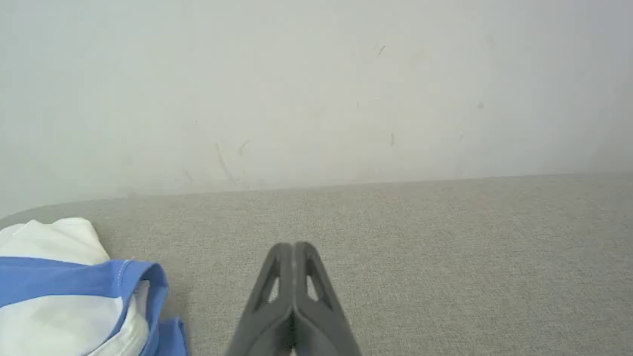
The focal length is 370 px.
| point (334,232)/point (176,124) farther from lens | point (176,124) |
| greater camera distance (point (289,234), point (514,274)) | point (289,234) |
| point (259,159) distance to camera | 23.2 inches |
